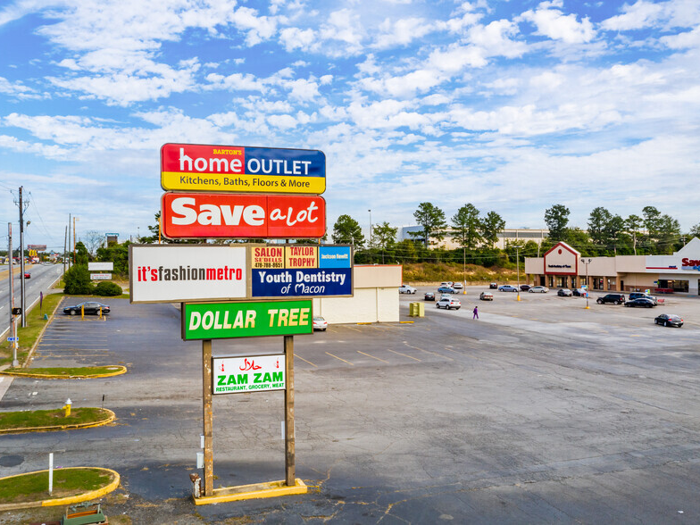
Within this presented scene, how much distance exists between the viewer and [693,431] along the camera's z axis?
18.3 metres

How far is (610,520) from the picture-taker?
1159 centimetres

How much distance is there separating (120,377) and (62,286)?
62129mm

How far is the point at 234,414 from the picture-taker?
20.6 metres

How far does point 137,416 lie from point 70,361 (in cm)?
1432

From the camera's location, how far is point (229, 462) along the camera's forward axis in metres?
15.4

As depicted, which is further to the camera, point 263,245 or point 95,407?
point 95,407

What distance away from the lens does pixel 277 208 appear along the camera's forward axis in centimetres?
1401

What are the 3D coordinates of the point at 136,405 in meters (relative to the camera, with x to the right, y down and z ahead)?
(-9.14, 6.12, 21.79)

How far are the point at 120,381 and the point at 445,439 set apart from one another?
58.1 feet

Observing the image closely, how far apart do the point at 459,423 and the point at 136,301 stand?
12797mm

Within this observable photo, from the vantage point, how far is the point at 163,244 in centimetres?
1269

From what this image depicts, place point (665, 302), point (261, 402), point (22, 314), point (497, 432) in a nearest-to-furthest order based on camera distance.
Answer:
point (497, 432), point (261, 402), point (22, 314), point (665, 302)

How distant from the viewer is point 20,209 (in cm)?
3836

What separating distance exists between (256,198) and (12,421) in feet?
43.3

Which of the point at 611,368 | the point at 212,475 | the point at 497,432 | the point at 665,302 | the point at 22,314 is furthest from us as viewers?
the point at 665,302

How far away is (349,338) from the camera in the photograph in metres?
42.3

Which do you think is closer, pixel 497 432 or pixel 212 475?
pixel 212 475

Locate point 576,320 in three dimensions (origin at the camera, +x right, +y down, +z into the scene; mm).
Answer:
(24763, 6305, 55358)

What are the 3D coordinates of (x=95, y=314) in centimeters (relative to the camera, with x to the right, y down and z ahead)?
(-2614, 536, 5235)

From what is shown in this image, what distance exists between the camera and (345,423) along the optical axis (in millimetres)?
19283

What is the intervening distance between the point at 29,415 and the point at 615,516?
1994cm

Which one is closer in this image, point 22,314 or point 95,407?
point 95,407
